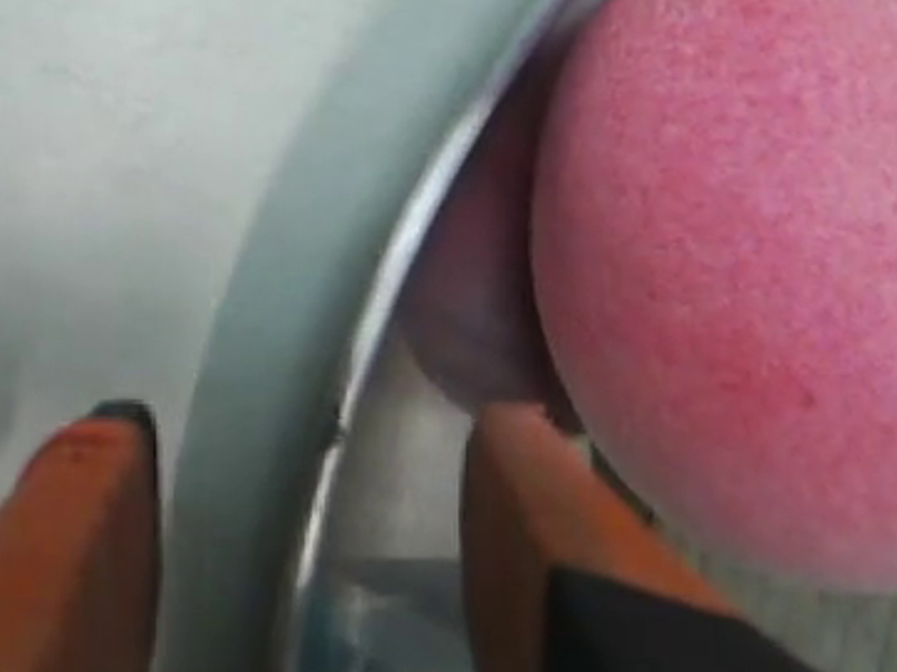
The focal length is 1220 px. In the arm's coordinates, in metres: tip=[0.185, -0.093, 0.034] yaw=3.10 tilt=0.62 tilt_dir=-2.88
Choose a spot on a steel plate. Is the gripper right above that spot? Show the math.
Steel plate: at (375, 670)
Going straight down, the gripper lands at: (169, 390)
Error right in the picture: about 0.016 m
Error up in the picture: about -0.031 m
Picture right, in the arm's axes = (cos(yaw), sin(yaw)) = (cos(3.10), sin(3.10)) = (-0.999, 0.042)
Picture up, in the arm's axes = (-sin(yaw), cos(yaw)) = (-0.042, -0.999)
Move = error right * picture right + error up * picture up = 0.016 * (-0.999, 0.042) + (-0.031) * (-0.042, -0.999) = (-0.015, 0.032) m
New position = tip + move = (0.185, -0.093) + (-0.015, 0.032) = (0.170, -0.061) m
Distance to move = sqrt((-0.015)^2 + 0.032^2) = 0.035 m
Lined up (within 0.02 m)? 0.035 >= 0.02, so no
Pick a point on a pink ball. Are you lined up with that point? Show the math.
Pink ball: at (833, 249)
Going straight down, the gripper lands at: (169, 390)
Error right in the picture: about 0.049 m
Error up in the picture: about 0.022 m
Picture right, in the arm's axes = (cos(yaw), sin(yaw)) = (cos(3.10), sin(3.10)) = (-0.999, 0.042)
Picture up, in the arm's axes = (-sin(yaw), cos(yaw)) = (-0.042, -0.999)
Move = error right * picture right + error up * picture up = 0.049 * (-0.999, 0.042) + 0.022 * (-0.042, -0.999) = (-0.050, -0.020) m
New position = tip + move = (0.185, -0.093) + (-0.050, -0.020) = (0.135, -0.113) m
Distance to move = sqrt((-0.050)^2 + (-0.020)^2) = 0.054 m
Lined up (within 0.02 m)? 0.054 >= 0.02, so no
